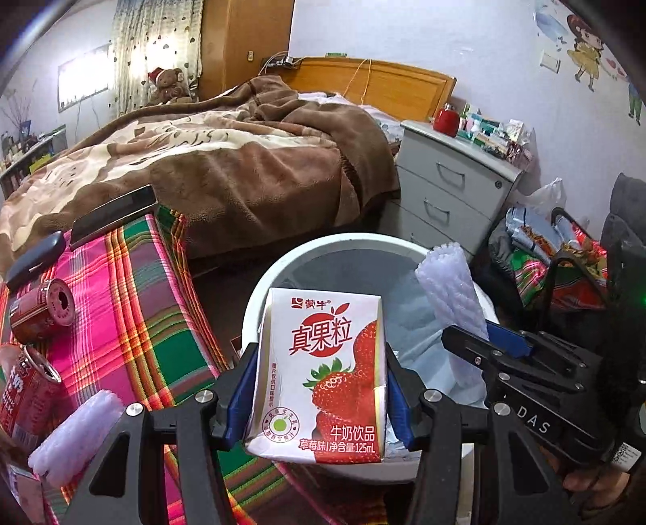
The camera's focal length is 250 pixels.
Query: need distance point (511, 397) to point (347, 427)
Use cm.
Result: 7.8 cm.
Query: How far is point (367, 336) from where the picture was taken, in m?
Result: 0.100 m.
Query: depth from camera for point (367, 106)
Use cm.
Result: 81.5 cm.
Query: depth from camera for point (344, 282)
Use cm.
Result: 28.7 cm.
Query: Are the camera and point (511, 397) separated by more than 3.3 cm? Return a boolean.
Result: True
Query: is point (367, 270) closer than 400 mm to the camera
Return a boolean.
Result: True
